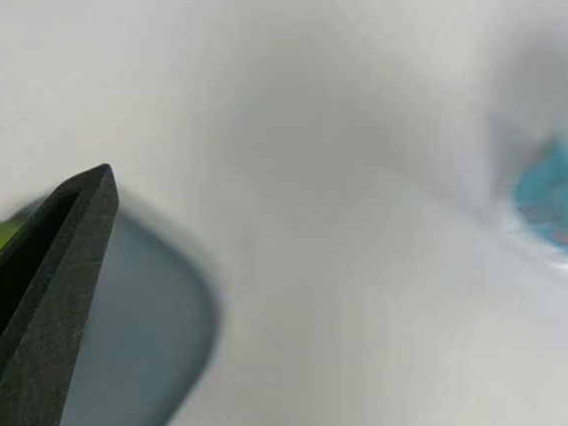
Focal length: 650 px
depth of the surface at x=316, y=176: 14.5 inches
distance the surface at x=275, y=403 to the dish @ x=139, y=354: 3.0 inches
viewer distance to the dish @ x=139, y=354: 13.5 inches
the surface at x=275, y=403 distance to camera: 13.2 inches
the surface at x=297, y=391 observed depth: 13.2 inches
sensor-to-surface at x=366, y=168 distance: 14.5 inches
